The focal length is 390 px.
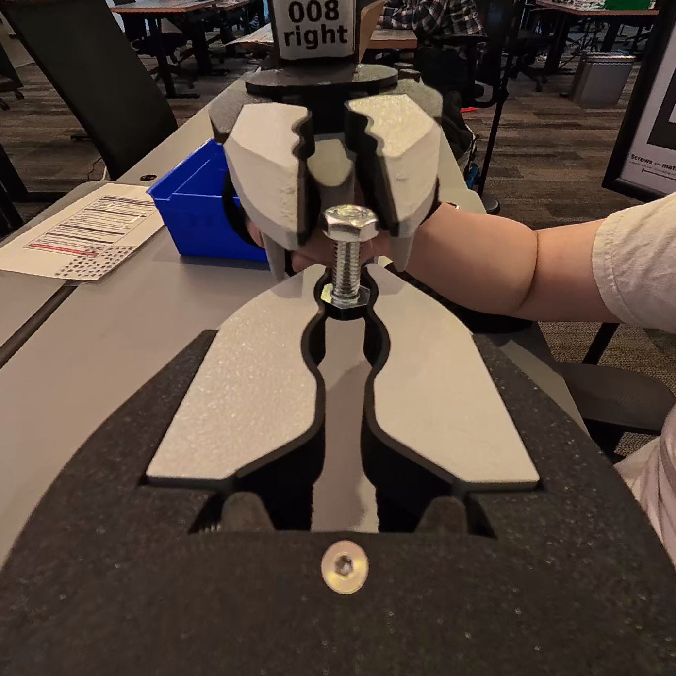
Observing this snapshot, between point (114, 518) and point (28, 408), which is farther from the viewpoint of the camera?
point (28, 408)

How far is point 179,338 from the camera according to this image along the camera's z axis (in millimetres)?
448

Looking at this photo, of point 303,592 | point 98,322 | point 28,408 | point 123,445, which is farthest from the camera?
point 98,322

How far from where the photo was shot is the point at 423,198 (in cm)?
10.0

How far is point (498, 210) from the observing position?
1934 millimetres

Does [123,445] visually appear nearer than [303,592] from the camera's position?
No

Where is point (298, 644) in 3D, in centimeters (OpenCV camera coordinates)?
(-0.4, 3.3, 4.8)

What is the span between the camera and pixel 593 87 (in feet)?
10.574

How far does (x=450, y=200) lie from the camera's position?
0.674m

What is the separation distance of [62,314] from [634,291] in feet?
1.953

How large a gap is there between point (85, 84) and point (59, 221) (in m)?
0.626

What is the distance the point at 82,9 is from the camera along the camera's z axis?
100.6cm

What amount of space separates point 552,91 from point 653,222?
4.603 m

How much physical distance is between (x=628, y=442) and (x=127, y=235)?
135.6cm

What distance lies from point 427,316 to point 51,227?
28.60 inches

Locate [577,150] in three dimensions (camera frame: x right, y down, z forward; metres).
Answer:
(1.724, -1.361, 2.595)

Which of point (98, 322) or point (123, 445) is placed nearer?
point (123, 445)

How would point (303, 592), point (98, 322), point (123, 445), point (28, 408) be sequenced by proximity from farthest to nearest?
point (98, 322)
point (28, 408)
point (123, 445)
point (303, 592)

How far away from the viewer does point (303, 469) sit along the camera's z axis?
7.5cm

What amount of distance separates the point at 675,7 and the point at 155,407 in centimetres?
80.9

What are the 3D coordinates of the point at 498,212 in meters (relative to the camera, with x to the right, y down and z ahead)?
(0.846, -0.675, 1.948)

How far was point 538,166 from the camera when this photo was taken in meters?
2.414

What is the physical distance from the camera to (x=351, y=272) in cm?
10.6
